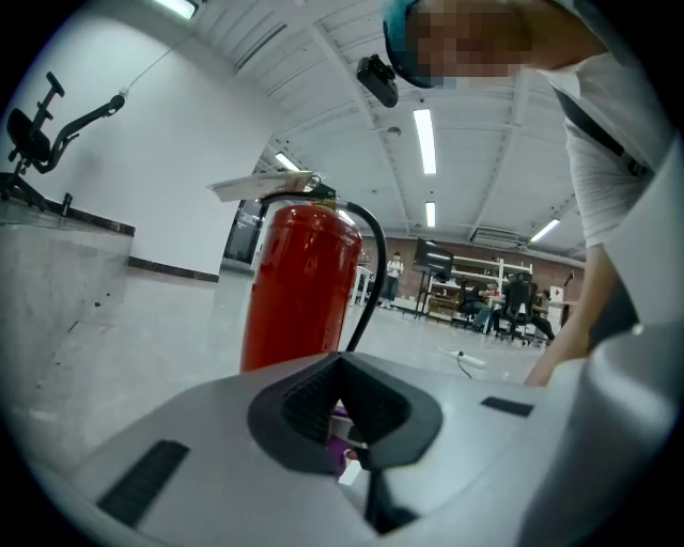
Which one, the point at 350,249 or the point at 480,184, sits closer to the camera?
the point at 350,249

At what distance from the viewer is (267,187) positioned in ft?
0.594

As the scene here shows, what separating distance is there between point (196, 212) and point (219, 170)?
56.6cm

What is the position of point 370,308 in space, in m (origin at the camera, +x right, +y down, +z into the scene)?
(0.040, 0.047, 0.213)

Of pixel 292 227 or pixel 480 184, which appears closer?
pixel 292 227

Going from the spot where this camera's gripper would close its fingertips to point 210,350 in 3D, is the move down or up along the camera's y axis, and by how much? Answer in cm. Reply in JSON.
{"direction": "down", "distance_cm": 21.1}

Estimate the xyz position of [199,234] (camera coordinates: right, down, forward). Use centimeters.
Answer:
(-154.9, -42.7, 141.5)

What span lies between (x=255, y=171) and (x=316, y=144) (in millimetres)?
1883

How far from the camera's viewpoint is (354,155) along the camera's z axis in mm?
2704

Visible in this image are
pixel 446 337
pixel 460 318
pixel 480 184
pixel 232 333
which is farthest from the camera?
pixel 460 318

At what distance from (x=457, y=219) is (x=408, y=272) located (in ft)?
7.324

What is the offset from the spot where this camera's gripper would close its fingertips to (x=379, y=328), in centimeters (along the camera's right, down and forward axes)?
(41.3, 53.8, 153.3)

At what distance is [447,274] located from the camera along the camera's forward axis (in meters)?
3.336

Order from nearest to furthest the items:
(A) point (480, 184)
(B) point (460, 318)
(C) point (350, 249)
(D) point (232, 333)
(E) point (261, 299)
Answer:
(E) point (261, 299), (C) point (350, 249), (D) point (232, 333), (A) point (480, 184), (B) point (460, 318)

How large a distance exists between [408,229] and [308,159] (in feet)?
12.276

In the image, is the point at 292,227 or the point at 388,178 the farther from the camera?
the point at 388,178

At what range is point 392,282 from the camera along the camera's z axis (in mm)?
4084

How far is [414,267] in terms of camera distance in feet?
10.780

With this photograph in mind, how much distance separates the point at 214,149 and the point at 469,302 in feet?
15.884

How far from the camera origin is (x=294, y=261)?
15.1 cm

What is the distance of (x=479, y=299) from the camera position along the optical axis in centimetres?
274.7

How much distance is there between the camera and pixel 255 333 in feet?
0.489

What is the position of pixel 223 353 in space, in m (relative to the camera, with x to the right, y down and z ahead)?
(-0.400, 0.275, 0.450)

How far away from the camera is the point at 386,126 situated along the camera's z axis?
1899 mm

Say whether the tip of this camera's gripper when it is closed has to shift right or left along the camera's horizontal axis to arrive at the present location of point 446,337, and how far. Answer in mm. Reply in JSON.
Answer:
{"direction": "right", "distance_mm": 1364}

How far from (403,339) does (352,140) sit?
311.8cm

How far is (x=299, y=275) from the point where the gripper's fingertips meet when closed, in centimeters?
8.0
